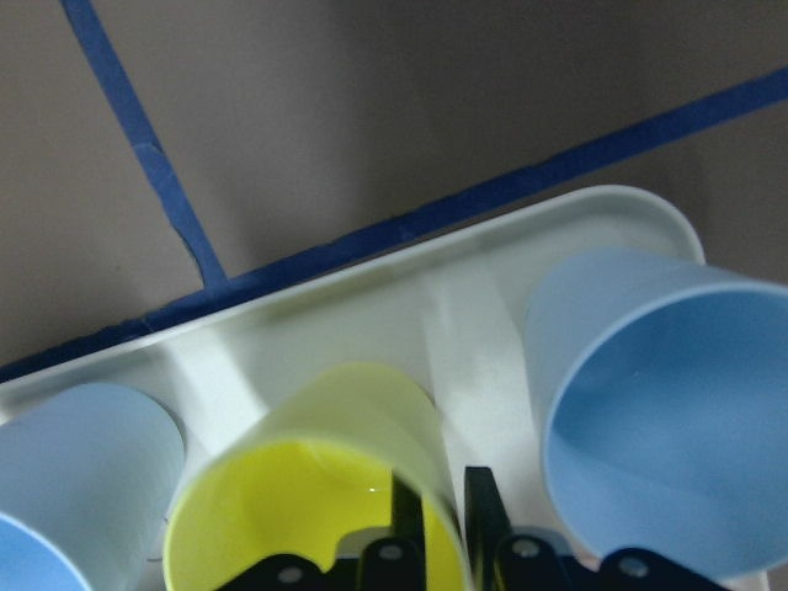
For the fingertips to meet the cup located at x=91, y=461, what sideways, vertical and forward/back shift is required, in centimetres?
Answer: 10.4 cm left, 0.7 cm up and 1.0 cm forward from the fingertips.
